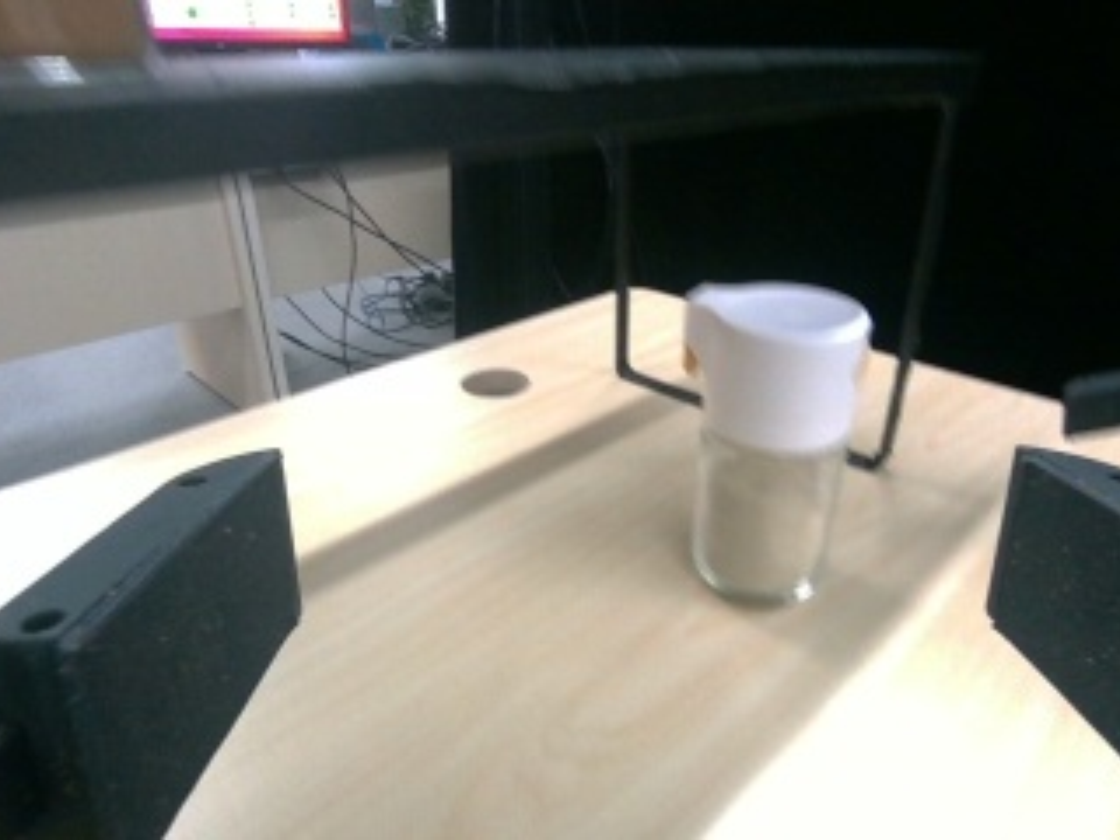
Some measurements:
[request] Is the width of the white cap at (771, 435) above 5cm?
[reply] Yes
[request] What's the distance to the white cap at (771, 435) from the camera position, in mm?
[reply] 302mm
